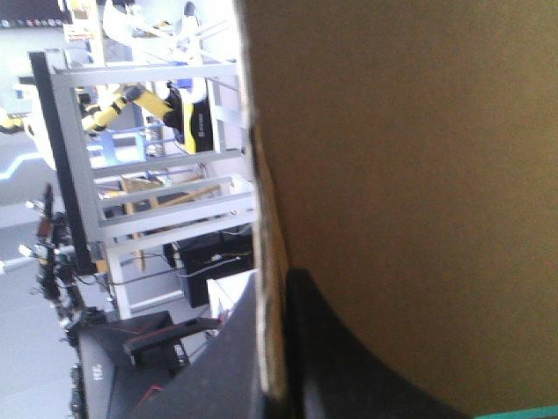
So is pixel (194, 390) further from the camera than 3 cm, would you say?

yes

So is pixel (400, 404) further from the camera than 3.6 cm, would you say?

yes

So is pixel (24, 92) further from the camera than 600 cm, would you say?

no

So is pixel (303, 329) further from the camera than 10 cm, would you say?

no

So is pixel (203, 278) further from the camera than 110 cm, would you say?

yes

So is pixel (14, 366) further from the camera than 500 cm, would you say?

no

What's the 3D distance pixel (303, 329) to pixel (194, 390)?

3 cm

